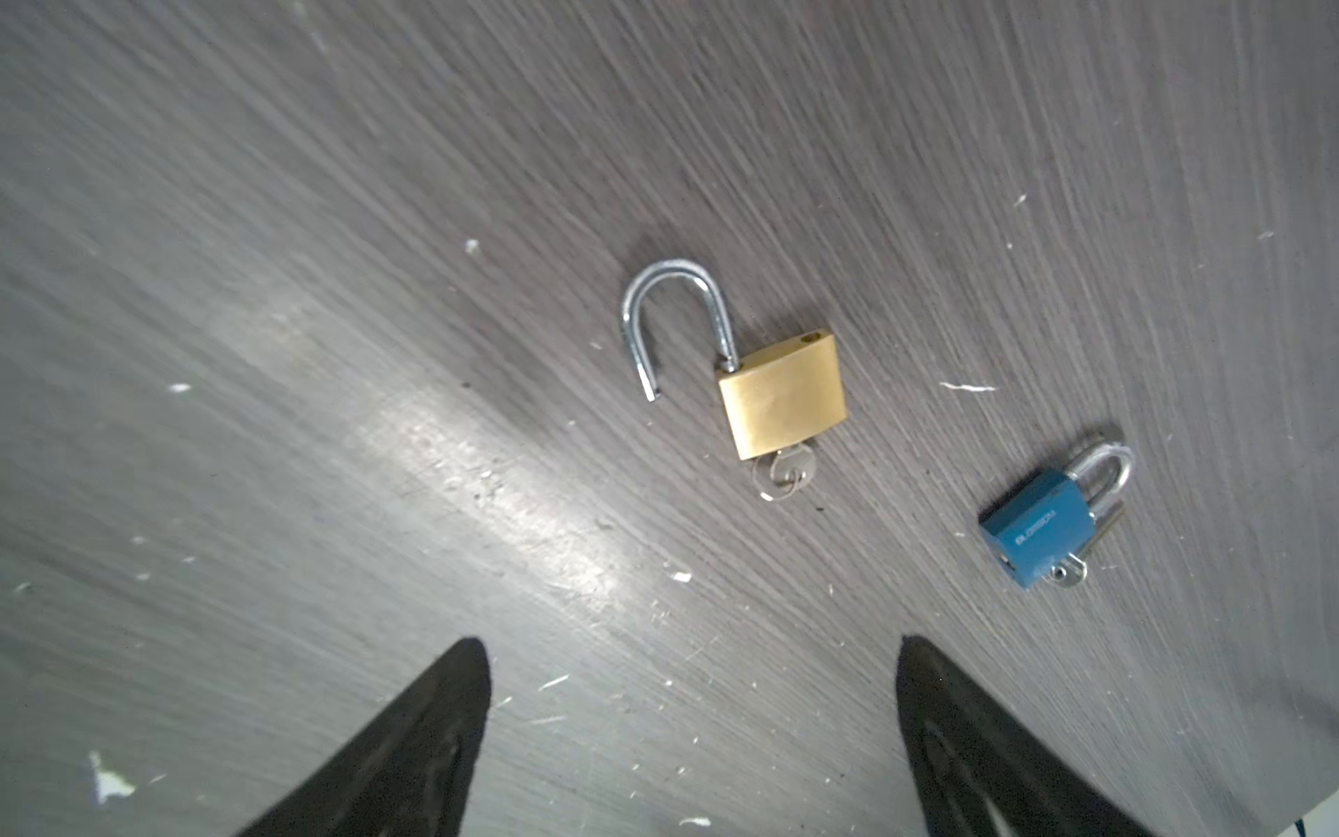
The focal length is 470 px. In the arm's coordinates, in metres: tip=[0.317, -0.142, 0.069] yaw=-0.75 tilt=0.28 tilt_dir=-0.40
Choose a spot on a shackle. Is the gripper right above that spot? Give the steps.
Shackle: at (676, 268)
Where the gripper would land: (633, 503)
Gap right in the image ≈ 0.012 m
Gap up in the image ≈ 0.067 m
Image right, in the arm's axes = (cos(yaw), sin(yaw)) = (cos(-0.75), sin(-0.75)) = (0.732, -0.682)
Image up, in the arm's axes = (-sin(yaw), cos(yaw)) = (0.682, 0.732)
Move = gap right · image right + gap up · image up = 0.012 · (0.732, -0.682) + 0.067 · (0.682, 0.732) = (0.054, 0.041) m
Goal = tip + move = (0.317, -0.142) + (0.054, 0.041) = (0.371, -0.101) m
Distance to move = √(0.054² + 0.041²) = 0.068 m
Lined up (within 0.02 m)? 0.068 ≥ 0.02, so no
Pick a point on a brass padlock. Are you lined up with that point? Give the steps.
Brass padlock: at (783, 396)
Where the gripper would land: (633, 503)
Gap right in the image ≈ 0.042 m
Gap up in the image ≈ 0.034 m
Image right, in the arm's axes = (cos(yaw), sin(yaw)) = (cos(-0.75), sin(-0.75)) = (0.732, -0.682)
Image up, in the arm's axes = (-sin(yaw), cos(yaw)) = (0.682, 0.732)
Move = gap right · image right + gap up · image up = 0.042 · (0.732, -0.682) + 0.034 · (0.682, 0.732) = (0.054, -0.004) m
Goal = tip + move = (0.317, -0.142) + (0.054, -0.004) = (0.371, -0.146) m
Distance to move = √(0.054² + (-0.004)²) = 0.054 m
Lined up (within 0.02 m)? 0.054 ≥ 0.02, so no
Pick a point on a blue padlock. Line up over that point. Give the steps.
Blue padlock: at (1043, 527)
Where the gripper would land: (633, 503)
Gap right in the image ≈ 0.152 m
Gap up in the image ≈ -0.025 m
Image right, in the arm's axes = (cos(yaw), sin(yaw)) = (cos(-0.75), sin(-0.75)) = (0.732, -0.682)
Image up, in the arm's axes = (-sin(yaw), cos(yaw)) = (0.682, 0.732)
Move = gap right · image right + gap up · image up = 0.152 · (0.732, -0.682) + (-0.025) · (0.682, 0.732) = (0.094, -0.122) m
Goal = tip + move = (0.317, -0.142) + (0.094, -0.122) = (0.411, -0.264) m
Distance to move = √(0.094² + (-0.122)²) = 0.154 m
Lined up already (within 0.02 m)? 0.154 ≥ 0.02, so no
